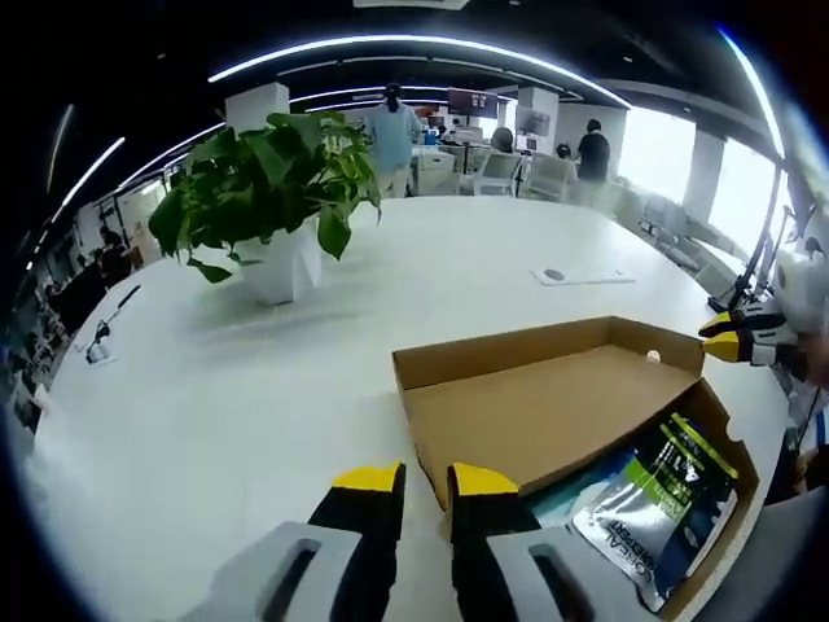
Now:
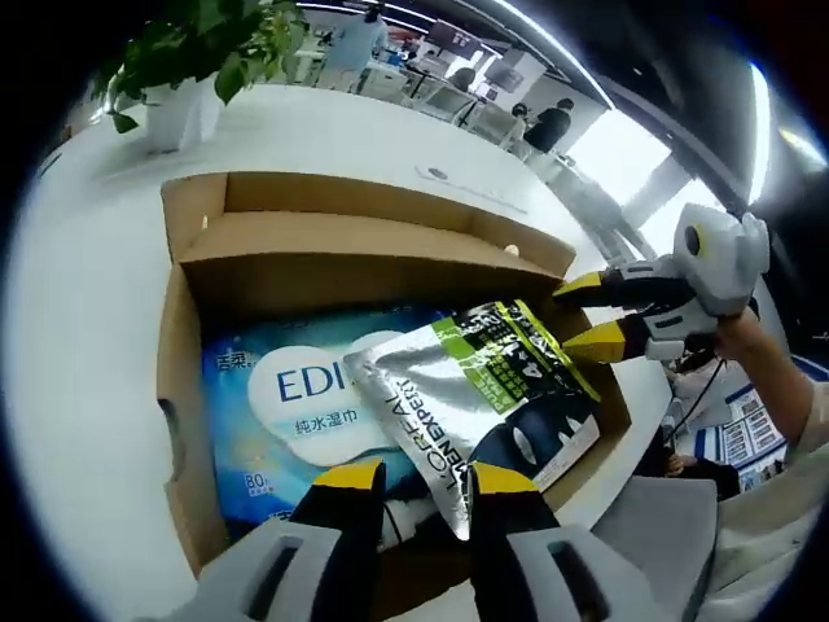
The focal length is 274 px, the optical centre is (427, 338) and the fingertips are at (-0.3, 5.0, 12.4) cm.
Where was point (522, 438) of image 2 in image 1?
[689, 532]
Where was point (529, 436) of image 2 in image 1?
[693, 528]
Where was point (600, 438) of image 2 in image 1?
[738, 502]
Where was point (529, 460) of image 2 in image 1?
[693, 545]
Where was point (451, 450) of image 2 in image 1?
[648, 558]
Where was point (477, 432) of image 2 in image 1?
[663, 540]
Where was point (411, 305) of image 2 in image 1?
[604, 456]
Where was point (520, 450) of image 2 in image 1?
[688, 541]
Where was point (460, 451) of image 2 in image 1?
[654, 556]
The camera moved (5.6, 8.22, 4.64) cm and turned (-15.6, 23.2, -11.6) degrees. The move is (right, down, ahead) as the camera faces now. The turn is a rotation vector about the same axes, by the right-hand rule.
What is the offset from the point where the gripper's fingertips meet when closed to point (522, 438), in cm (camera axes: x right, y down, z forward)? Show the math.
In image 1: (689, 532)
Lens distortion: too large to triangulate
Depth by eye ~ 14.7 cm
Right of the camera ~ 5.6 cm
Down from the camera ~ 5.9 cm
Offset = (right, down, depth) - fingertips = (5.6, 5.9, 14.7) - (-0.3, 5.0, 12.4) = (5.9, 0.9, 2.3) cm
Between the fingers? no
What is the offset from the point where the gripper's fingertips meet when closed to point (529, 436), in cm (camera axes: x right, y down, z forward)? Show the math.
In image 1: (693, 528)
Lens distortion: too large to triangulate
Depth by eye ~ 14.9 cm
Right of the camera ~ 6.1 cm
Down from the camera ~ 5.9 cm
Offset = (right, down, depth) - fingertips = (6.1, 5.9, 14.9) - (-0.3, 5.0, 12.4) = (6.4, 0.9, 2.5) cm
Between the fingers? no
